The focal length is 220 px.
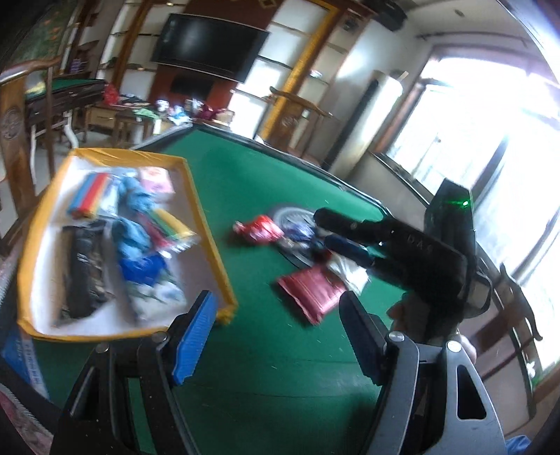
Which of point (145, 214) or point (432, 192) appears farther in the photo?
point (432, 192)

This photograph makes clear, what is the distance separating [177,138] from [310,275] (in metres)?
0.53

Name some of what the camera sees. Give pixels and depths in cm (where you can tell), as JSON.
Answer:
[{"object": "desk", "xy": [280, 350], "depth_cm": 22.8}, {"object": "yellow-rimmed tray", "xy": [187, 213], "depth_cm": 28.6}, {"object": "flat red bag", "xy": [312, 291], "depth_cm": 28.4}, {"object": "red packet", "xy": [257, 228], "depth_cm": 33.0}, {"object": "black television", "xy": [210, 46]}]

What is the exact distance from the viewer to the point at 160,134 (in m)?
0.48

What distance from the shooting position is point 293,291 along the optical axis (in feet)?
0.93

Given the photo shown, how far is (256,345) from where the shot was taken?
22.1 centimetres

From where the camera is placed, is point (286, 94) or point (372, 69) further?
point (372, 69)

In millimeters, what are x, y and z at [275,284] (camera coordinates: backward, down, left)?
(-305, 70, 3)

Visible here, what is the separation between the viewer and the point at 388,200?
66.24 inches

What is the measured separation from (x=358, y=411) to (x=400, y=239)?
9.15 inches

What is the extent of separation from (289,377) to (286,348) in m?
0.04

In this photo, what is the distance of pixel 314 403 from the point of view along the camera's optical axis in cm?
18.7

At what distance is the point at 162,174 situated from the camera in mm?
320

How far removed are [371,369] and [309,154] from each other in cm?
248.0

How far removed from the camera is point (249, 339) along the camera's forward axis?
0.22m

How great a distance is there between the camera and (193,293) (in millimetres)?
209

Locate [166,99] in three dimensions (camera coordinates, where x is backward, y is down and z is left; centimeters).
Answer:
(-192.1, -161.4, 132.1)

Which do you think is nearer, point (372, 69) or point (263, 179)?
point (263, 179)
